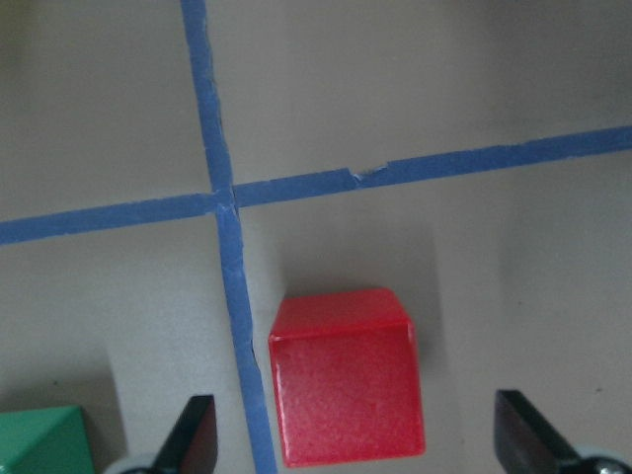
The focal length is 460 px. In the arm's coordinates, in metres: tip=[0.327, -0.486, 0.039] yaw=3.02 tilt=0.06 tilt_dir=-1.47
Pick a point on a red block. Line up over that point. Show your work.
Red block: pixel (343, 351)
Where the gripper would land: (351, 402)
Error right in the picture ≈ -0.002 m
Error up in the picture ≈ 0.020 m
Picture right, in the arm's axes = (cos(yaw), sin(yaw)) = (cos(3.02), sin(3.02)) = (-0.993, 0.121)
Picture up, in the arm's axes = (-sin(yaw), cos(yaw)) = (-0.121, -0.993)
Move = error right · picture right + error up · picture up = -0.002 · (-0.993, 0.121) + 0.020 · (-0.121, -0.993) = (0.000, -0.020) m
Target = tip + move = (0.327, -0.486) + (0.000, -0.020) = (0.327, -0.506) m
Length of the move = √(0.000² + (-0.020)²) = 0.02000 m
Lined up to begin with (within 0.02 m)? 0.02000 ≥ 0.02, so no
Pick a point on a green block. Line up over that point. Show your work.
Green block: pixel (42, 441)
Where the gripper would land: (351, 402)
Error right in the picture ≈ -0.120 m
Error up in the picture ≈ -0.021 m
Picture right, in the arm's axes = (cos(yaw), sin(yaw)) = (cos(3.02), sin(3.02)) = (-0.993, 0.121)
Picture up, in the arm's axes = (-sin(yaw), cos(yaw)) = (-0.121, -0.993)
Move = error right · picture right + error up · picture up = -0.120 · (-0.993, 0.121) + (-0.021) · (-0.121, -0.993) = (0.122, 0.006) m
Target = tip + move = (0.327, -0.486) + (0.122, 0.006) = (0.449, -0.480) m
Length of the move = √(0.122² + 0.006²) = 0.122 m
Lined up to begin with (within 0.02 m)? 0.122 ≥ 0.02, so no
